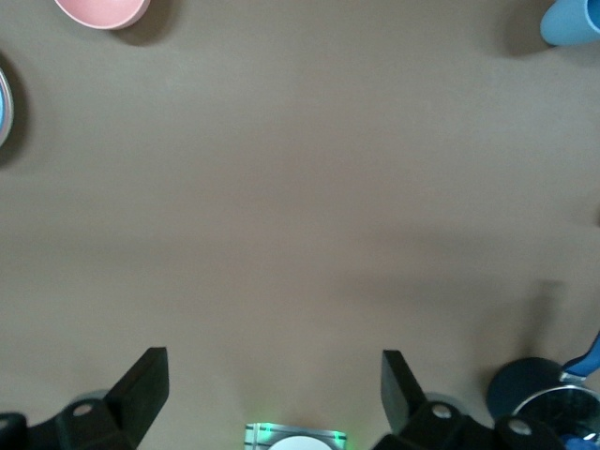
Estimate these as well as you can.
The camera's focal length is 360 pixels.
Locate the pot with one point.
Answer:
(542, 396)
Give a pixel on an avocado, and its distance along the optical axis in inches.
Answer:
This photo doesn't show any avocado.
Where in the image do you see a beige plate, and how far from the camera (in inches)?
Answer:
I can't answer that: there isn't a beige plate in the photo.
